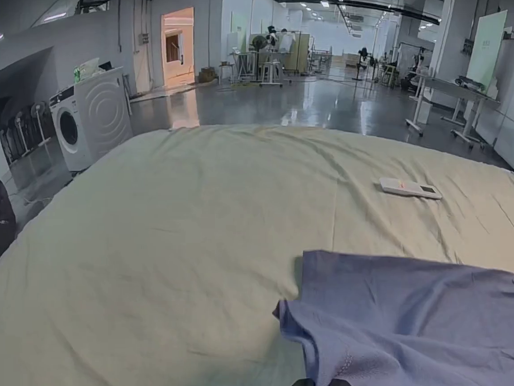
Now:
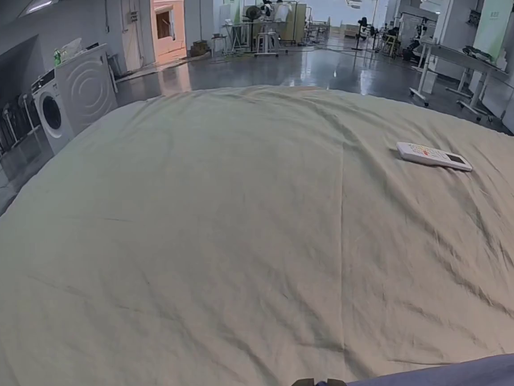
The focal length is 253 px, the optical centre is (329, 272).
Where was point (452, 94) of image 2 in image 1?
[446, 123]
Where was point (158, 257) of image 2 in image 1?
[201, 258]
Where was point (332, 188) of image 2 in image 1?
[327, 215]
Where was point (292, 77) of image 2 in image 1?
[295, 108]
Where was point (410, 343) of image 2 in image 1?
[377, 316]
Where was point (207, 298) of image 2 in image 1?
[241, 285]
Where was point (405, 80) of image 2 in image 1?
[402, 110]
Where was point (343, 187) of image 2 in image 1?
[335, 214]
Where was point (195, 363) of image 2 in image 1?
[232, 323]
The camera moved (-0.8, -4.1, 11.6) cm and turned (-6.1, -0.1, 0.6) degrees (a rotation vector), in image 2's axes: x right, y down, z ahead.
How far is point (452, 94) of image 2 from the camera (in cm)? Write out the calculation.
Match in image 1: (446, 123)
Lens distortion: too large to triangulate
Estimated depth ≈ 305.9 cm
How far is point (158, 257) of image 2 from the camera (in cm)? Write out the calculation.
Match in image 1: (201, 258)
Lens distortion: too large to triangulate
Estimated depth ≈ 23.5 cm
